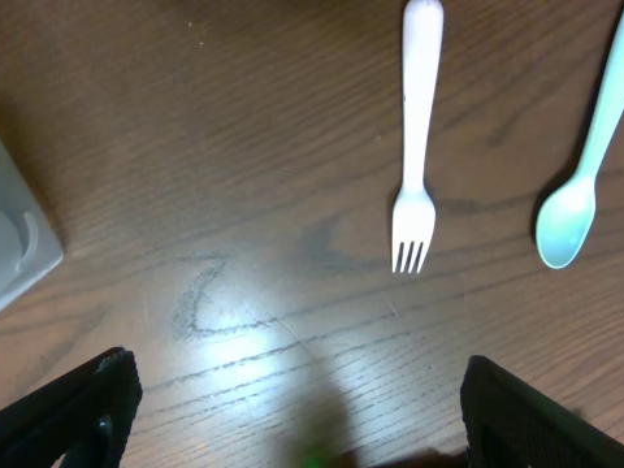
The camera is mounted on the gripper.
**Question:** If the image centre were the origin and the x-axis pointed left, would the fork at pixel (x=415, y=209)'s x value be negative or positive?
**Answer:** negative

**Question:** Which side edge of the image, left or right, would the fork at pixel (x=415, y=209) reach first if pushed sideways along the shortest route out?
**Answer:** right

